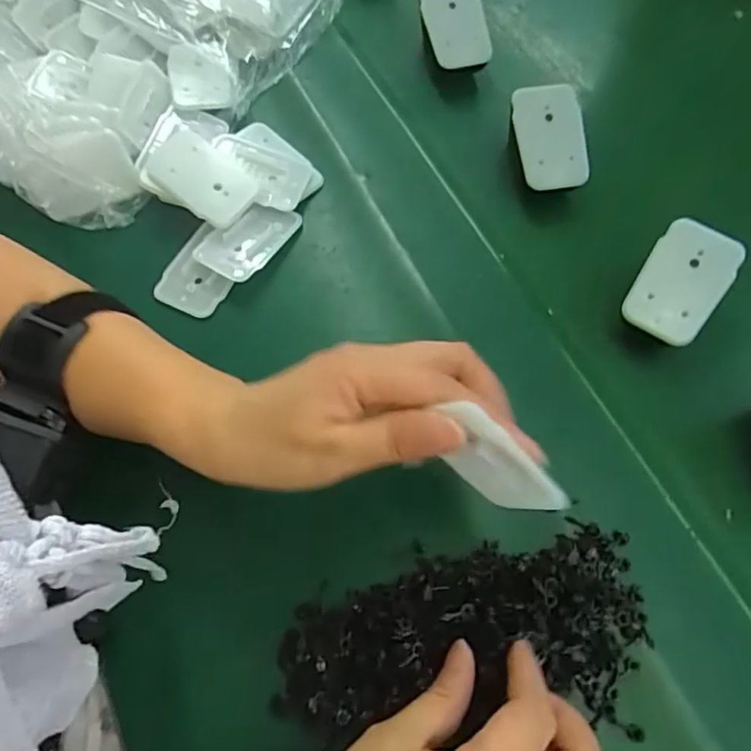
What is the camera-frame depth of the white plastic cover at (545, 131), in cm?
35.0
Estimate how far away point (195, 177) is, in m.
0.357
